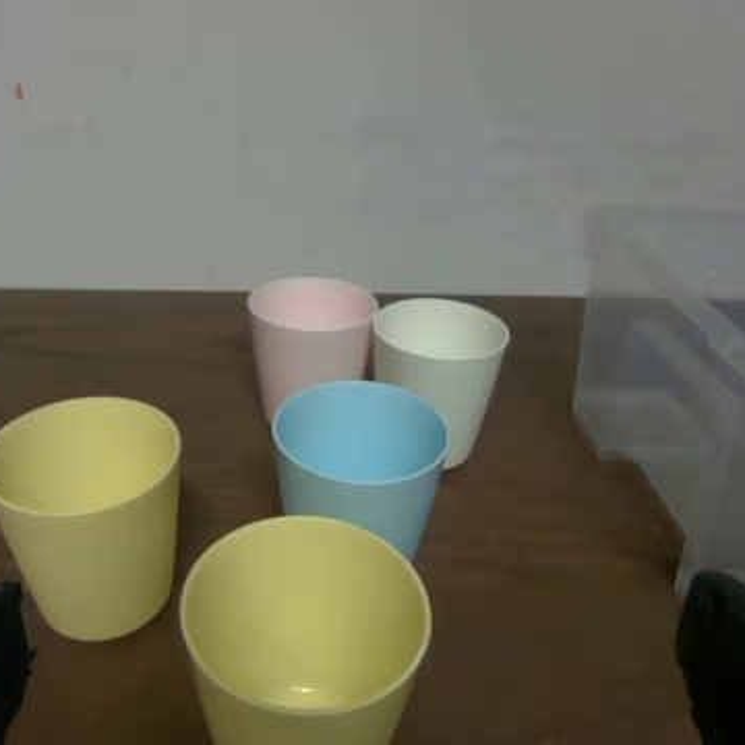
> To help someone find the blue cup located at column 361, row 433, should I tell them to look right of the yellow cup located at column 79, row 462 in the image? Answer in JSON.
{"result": "yes"}
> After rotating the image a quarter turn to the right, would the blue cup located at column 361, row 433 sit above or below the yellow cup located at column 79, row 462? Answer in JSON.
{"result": "below"}
